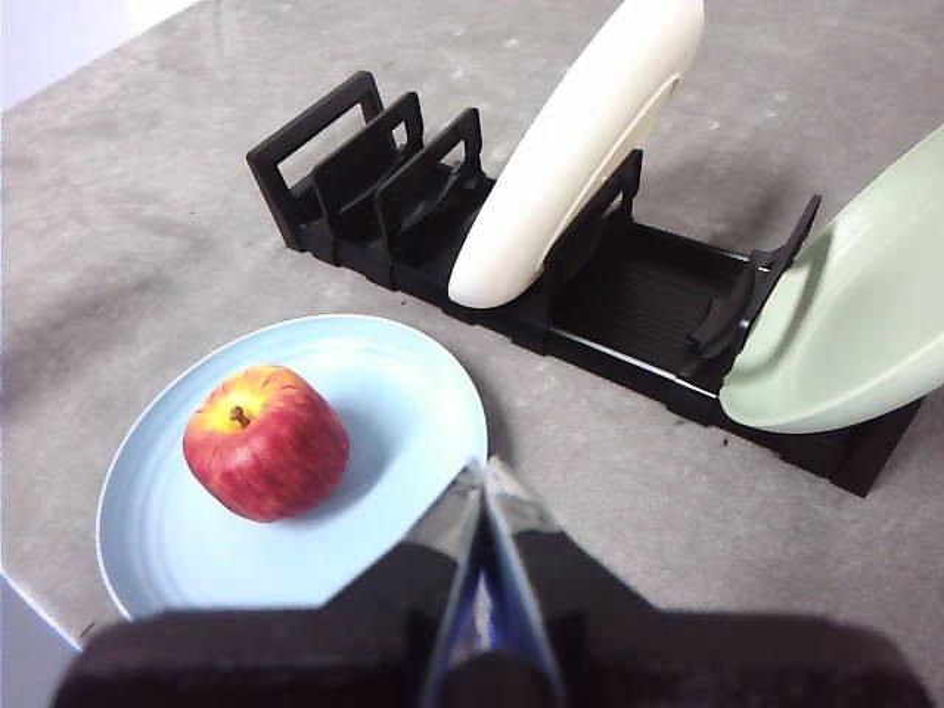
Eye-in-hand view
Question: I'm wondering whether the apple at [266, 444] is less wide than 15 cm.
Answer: yes

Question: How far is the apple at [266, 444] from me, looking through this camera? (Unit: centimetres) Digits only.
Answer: 29.3

